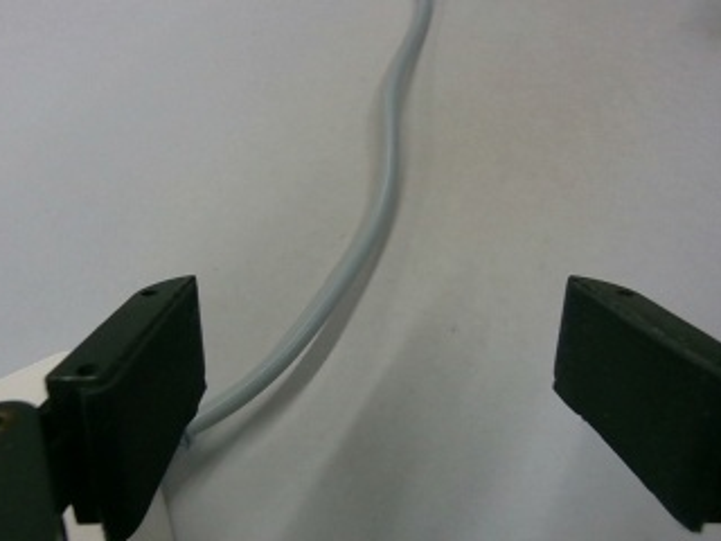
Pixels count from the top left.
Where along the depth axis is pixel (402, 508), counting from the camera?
146 mm
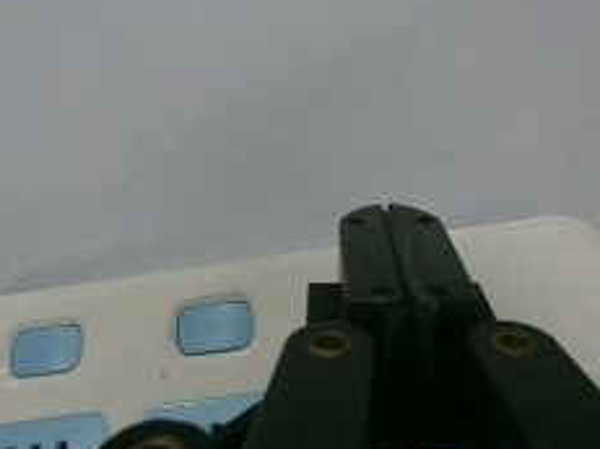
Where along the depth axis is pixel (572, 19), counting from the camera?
180 mm
